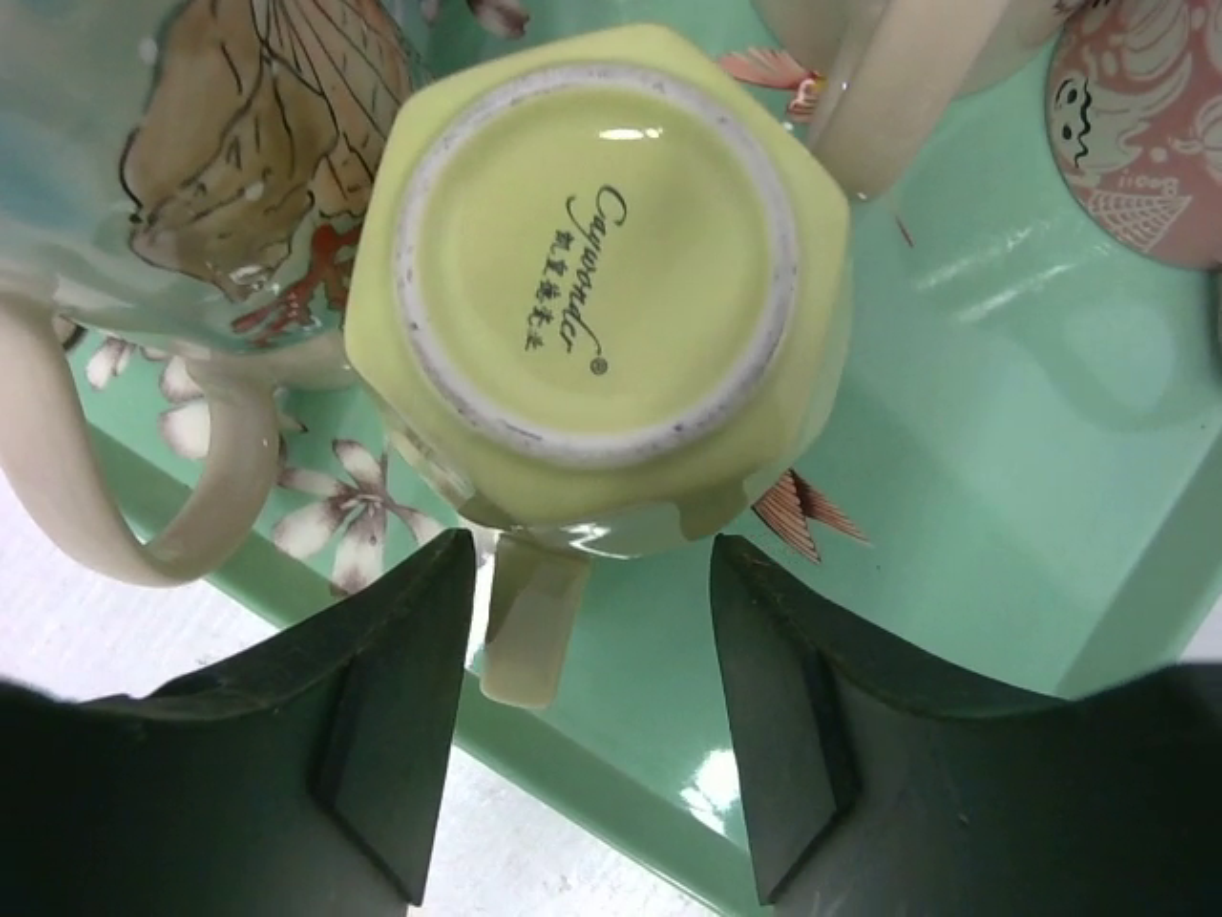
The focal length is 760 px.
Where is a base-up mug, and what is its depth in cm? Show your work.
Location: (592, 268)
Edges: (384, 151), (736, 514)
Span in the image = sqrt((736 - 384)^2 + (514 - 151)^2) = 506 px
Actual span ≈ 6.5 cm
Distance from the camera = focal length * actual span / span in the image = 760 * 6.5 / 506 = 9.8 cm
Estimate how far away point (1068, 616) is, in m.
0.198
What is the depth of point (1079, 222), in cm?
19.8
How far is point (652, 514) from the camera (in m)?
0.096
